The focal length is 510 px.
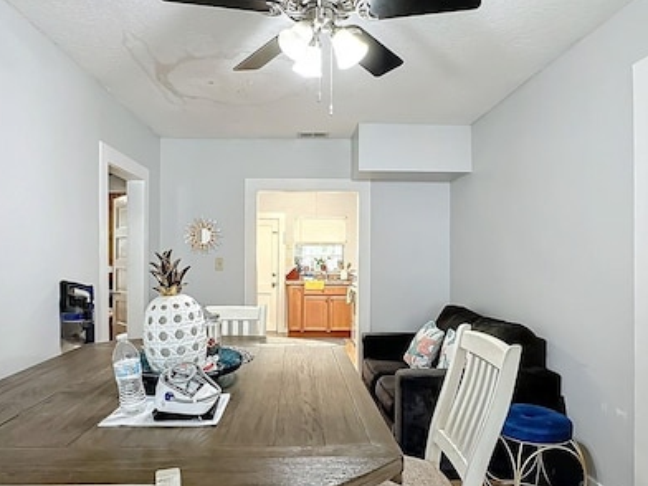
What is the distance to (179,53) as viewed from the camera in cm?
272

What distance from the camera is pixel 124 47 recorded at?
2624mm

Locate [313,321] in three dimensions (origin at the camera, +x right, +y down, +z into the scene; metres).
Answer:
(-0.19, 1.32, 8.37)

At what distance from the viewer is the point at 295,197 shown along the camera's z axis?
29.1 feet

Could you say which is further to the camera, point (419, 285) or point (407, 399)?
point (419, 285)

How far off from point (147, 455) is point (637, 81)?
230 centimetres

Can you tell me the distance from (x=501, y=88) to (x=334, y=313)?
18.3 feet

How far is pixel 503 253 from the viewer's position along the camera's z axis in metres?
3.61

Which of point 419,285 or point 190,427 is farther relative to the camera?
point 419,285

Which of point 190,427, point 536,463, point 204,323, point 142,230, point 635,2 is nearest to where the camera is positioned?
point 190,427

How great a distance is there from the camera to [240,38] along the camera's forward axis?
8.31 feet

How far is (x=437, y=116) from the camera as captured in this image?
13.2ft

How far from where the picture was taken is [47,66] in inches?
98.3

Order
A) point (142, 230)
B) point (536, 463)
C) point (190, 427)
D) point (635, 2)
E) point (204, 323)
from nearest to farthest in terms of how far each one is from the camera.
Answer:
point (190, 427) → point (204, 323) → point (635, 2) → point (536, 463) → point (142, 230)

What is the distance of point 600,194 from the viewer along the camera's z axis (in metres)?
2.45

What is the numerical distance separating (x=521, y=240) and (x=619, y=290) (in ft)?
3.43

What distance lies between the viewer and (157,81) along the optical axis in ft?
10.3

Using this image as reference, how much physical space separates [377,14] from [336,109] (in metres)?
2.00

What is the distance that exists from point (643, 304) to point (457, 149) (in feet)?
7.89

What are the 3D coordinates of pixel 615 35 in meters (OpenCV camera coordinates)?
(1.30, -0.92, 2.33)

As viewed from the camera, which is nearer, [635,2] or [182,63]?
[635,2]

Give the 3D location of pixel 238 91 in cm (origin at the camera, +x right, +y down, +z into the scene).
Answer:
(-56, -99, 332)

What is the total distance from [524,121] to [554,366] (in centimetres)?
152
